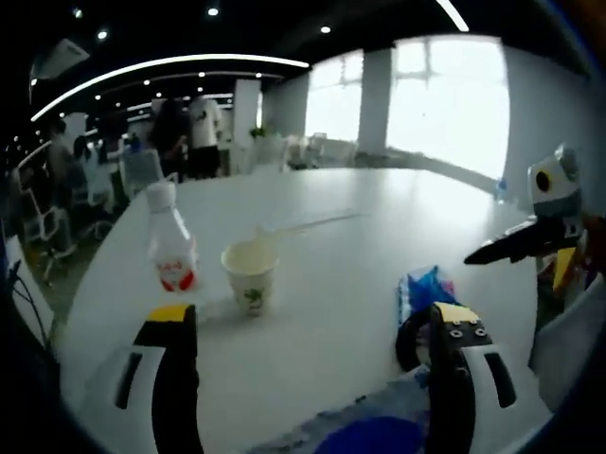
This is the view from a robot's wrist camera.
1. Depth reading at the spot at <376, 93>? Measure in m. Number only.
2.50
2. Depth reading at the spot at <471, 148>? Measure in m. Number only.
1.57
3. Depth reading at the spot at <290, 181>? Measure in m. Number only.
0.88
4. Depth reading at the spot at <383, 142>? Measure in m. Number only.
2.63
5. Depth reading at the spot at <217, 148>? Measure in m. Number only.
2.19
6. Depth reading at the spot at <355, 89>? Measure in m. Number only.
2.83
